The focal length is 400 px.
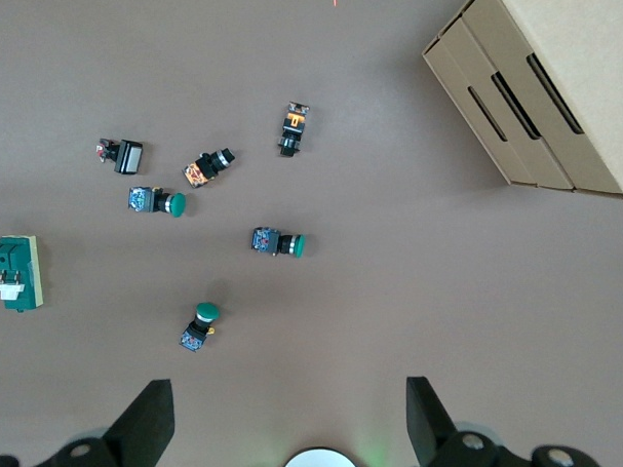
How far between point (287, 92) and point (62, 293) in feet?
1.649

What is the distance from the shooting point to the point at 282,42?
585mm

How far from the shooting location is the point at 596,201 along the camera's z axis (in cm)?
61.1

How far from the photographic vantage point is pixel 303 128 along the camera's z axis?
578mm

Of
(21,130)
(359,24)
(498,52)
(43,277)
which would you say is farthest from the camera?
(43,277)

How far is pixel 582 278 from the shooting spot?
0.635 metres

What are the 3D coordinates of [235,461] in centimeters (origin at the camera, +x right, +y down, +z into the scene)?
(-14.0, 42.0, 72.1)

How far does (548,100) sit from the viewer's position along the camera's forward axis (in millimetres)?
373

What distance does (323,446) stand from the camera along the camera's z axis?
0.708 m

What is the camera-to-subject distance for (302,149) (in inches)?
24.12

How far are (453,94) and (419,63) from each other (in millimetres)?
69

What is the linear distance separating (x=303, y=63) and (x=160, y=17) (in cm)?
21.9

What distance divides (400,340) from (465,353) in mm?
113

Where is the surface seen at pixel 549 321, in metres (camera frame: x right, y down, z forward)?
(0.397, 0.147, 0.650)

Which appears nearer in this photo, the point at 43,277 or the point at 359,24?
the point at 359,24

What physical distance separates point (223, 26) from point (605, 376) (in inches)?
33.11

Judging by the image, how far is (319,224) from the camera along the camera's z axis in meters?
0.634

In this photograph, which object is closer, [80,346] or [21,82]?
[21,82]

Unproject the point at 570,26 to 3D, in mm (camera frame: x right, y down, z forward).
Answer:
(222, -178, 338)

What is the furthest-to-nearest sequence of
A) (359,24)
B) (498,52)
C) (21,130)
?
(21,130)
(359,24)
(498,52)

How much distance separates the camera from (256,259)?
64.8cm

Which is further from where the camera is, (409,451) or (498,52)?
(409,451)

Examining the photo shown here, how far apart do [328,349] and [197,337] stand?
219 millimetres
